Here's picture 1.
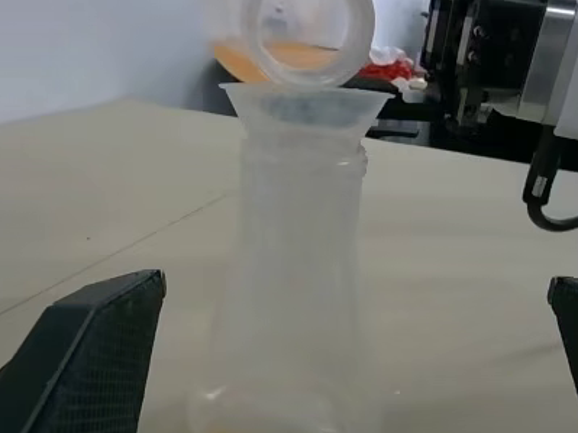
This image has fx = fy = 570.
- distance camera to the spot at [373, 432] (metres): 0.257
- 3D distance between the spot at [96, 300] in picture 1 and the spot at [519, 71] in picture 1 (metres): 0.210
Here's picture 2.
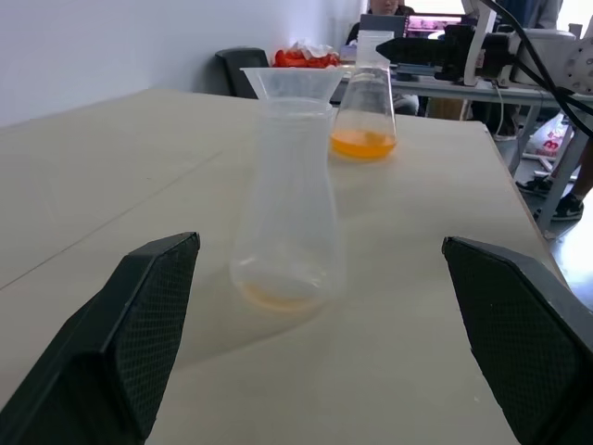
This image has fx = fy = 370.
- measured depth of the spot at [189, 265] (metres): 0.095
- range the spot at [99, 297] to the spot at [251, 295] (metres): 0.195
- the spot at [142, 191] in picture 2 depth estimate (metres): 0.405
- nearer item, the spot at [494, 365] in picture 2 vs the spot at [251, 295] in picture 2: spot at [494, 365] in picture 2
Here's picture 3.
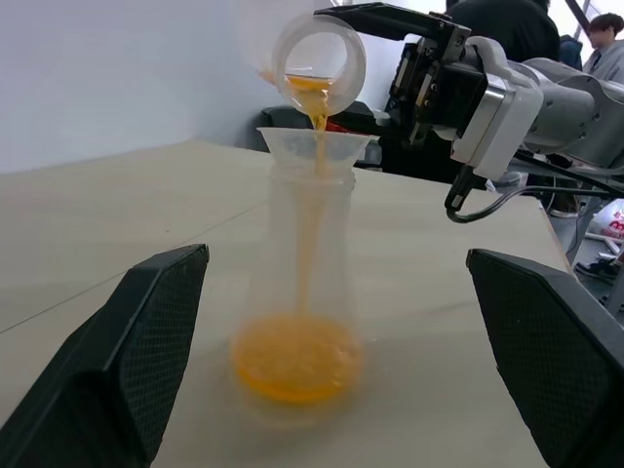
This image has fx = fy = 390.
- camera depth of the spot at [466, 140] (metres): 0.215
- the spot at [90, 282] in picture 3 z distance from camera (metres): 0.321
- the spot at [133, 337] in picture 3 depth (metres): 0.061
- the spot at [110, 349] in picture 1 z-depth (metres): 0.076
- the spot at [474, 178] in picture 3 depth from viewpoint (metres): 0.236
